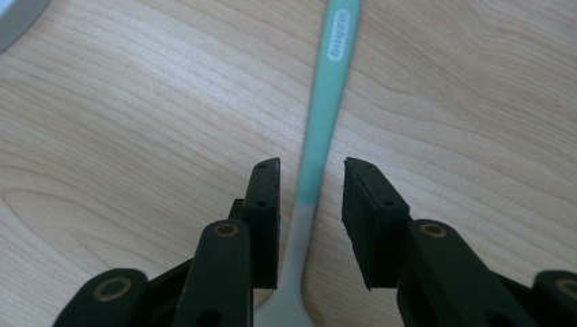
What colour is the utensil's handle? Light teal green
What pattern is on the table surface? Light wood grain
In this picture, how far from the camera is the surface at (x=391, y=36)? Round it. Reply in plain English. Depth: 0.14 meters.
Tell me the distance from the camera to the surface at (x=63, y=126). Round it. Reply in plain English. Maybe 0.14 meters.
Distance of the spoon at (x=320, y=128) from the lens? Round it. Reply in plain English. Estimated at 0.13 meters.
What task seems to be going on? The gripper seems to be about to grasp a long-handled utensil on the table.
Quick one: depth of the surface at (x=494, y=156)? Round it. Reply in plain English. I'd say 0.14 meters.
